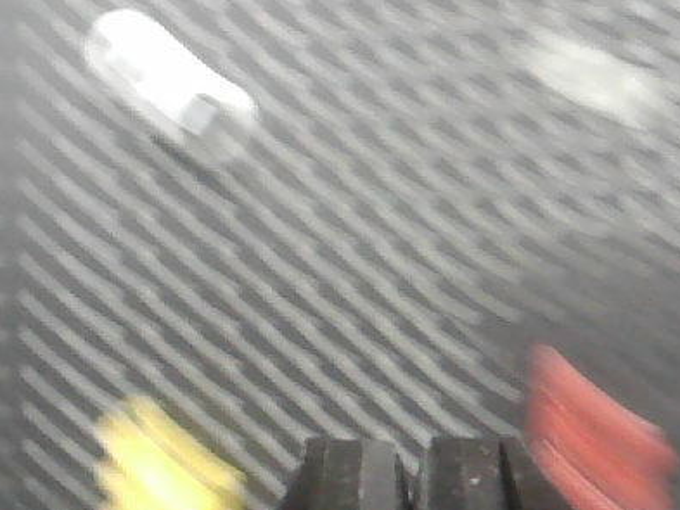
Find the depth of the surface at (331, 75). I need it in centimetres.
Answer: 34.6 cm
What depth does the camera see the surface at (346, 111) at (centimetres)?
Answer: 34.6 cm
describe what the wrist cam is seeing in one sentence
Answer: A motion-blurred view of a dark grey surface with a pattern of lighter diagonal dashes, with a white rounded object at upper left, a pale blurry patch at upper right, a yellow ridged object at lower left, a red object at lower right, and dark gripper fingers at the bottom edge.
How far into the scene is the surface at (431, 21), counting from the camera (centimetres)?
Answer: 34.1 cm
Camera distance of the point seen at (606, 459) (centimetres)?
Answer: 34.3 cm
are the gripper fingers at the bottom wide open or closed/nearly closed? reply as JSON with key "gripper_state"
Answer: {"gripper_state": "closed or nearly closed"}
